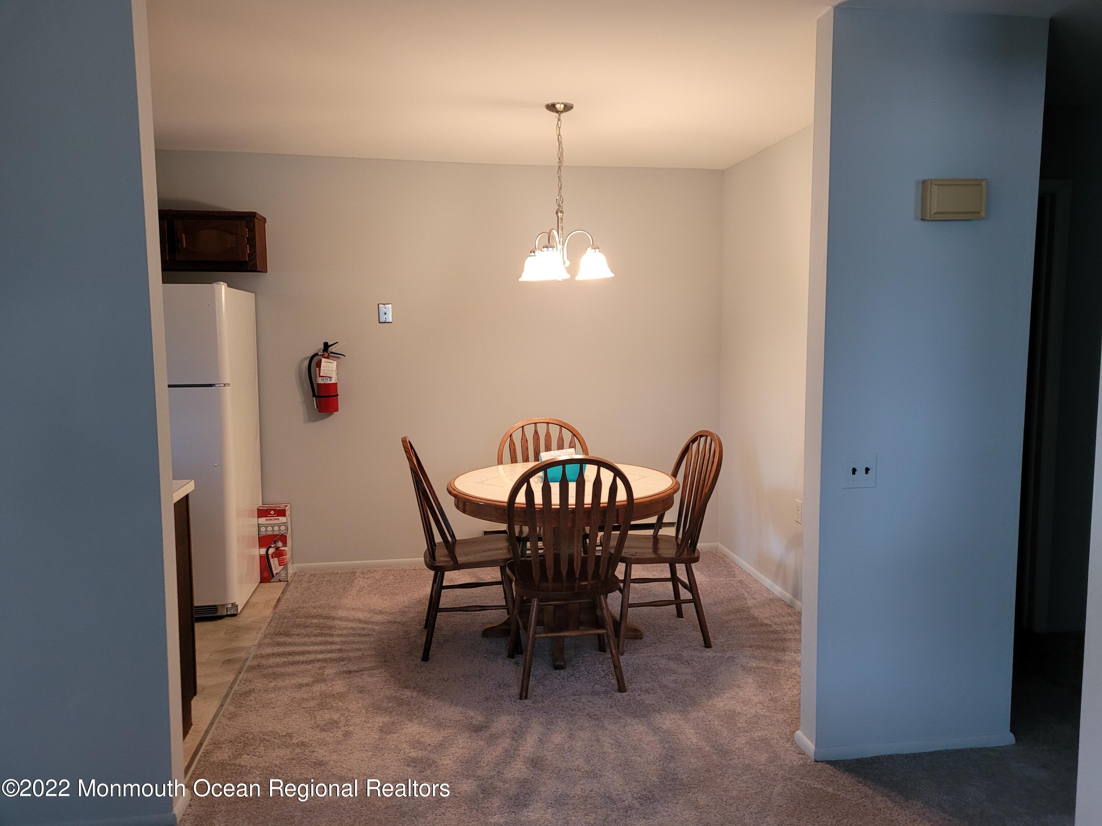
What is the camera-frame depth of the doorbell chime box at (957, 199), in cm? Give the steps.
Edge pixels: (921, 199), (985, 199)
True span parallel to the image plane: about 20.7 cm
Span in the image = 985 - 921 = 64 px
Focal length: about 830 px
Depth = focal length * true span / span in the image = 830 * 20.7 / 64 = 268.5 cm
